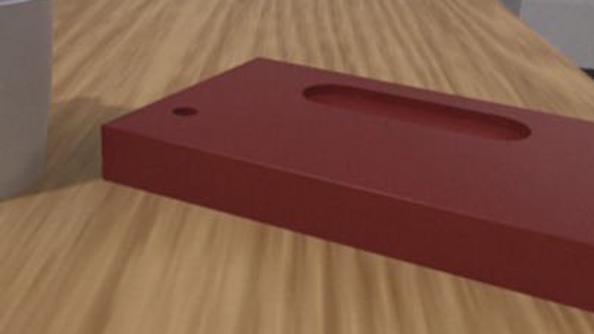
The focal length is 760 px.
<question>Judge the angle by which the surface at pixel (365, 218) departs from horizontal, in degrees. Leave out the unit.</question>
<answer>90</answer>
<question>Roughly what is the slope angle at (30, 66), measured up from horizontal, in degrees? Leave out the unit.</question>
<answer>85</answer>
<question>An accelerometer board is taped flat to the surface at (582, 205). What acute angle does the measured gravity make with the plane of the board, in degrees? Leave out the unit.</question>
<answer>90</answer>
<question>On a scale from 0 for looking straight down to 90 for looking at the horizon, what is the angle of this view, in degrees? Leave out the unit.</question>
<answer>67</answer>
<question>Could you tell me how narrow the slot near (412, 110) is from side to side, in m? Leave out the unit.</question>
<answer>0.04</answer>
